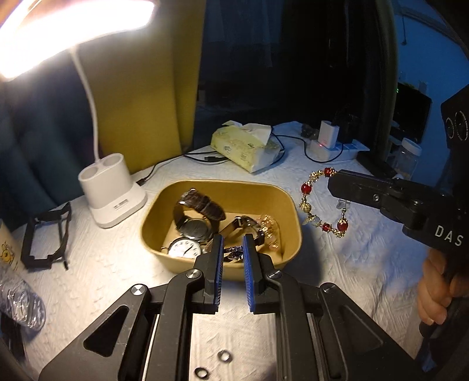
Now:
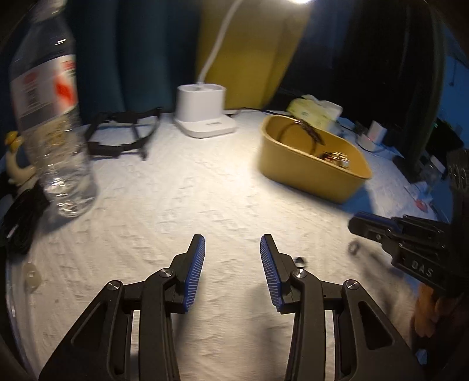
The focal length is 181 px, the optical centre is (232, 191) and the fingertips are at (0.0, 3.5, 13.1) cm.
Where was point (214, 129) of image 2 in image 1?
[121, 212]
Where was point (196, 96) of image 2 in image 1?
[94, 182]
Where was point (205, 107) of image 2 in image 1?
[107, 188]
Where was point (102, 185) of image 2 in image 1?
[45, 300]
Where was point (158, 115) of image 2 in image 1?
[70, 211]
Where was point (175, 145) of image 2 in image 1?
[88, 244]
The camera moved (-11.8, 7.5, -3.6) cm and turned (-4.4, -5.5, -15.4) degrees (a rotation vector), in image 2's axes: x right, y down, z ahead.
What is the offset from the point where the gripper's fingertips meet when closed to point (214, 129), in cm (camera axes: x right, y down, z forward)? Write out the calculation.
In image 1: (121, 212)
Lens distortion: too large to triangulate
Estimated depth ≈ 28.7 cm
Right of the camera ≈ -3.1 cm
Down from the camera ≈ -10.3 cm
Offset = (right, down, depth) - fingertips = (-3.1, -10.3, 28.7) - (0.0, 3.5, 13.1) = (-3.1, -13.8, 15.6) cm
If I closed now, would that point be between the fingertips? no
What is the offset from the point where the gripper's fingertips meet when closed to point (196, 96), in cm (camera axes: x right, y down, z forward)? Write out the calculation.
In image 1: (94, 182)
Lens distortion: too large to triangulate
Estimated depth ≈ 27.0 cm
Right of the camera ≈ -6.1 cm
Down from the camera ≈ -16.0 cm
Offset = (right, down, depth) - fingertips = (-6.1, -16.0, 27.0) - (0.0, 3.5, 13.1) = (-6.1, -19.5, 13.9) cm
If I closed now, would that point be between the fingertips? no
